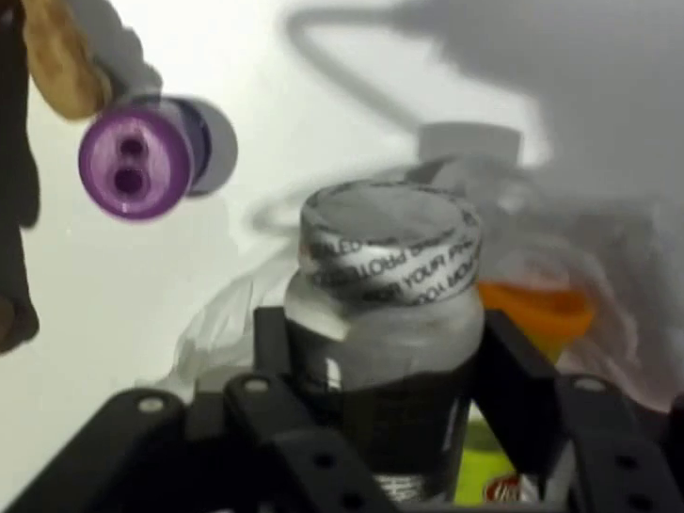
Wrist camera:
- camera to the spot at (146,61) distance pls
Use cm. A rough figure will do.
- 30 centimeters
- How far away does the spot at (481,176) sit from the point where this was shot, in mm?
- 316 millimeters
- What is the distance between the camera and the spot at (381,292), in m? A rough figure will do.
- 0.15 meters
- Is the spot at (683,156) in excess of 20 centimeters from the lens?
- Yes
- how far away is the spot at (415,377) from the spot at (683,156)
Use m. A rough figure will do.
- 0.23 meters
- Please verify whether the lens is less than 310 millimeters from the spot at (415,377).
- Yes
